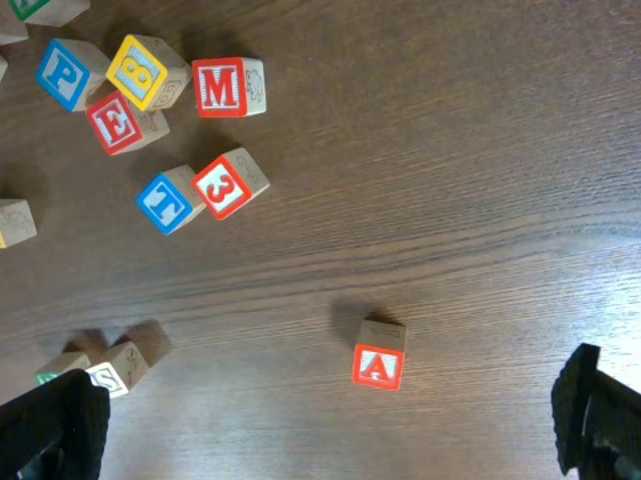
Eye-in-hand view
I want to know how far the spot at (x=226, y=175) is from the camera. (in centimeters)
25.2 cm
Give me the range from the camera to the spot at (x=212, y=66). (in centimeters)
23.1 cm
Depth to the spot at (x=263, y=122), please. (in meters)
0.267 m
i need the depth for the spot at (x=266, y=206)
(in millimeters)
286 mm
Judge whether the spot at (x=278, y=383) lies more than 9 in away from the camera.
yes
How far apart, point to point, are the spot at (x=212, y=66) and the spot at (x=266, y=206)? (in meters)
0.093 m
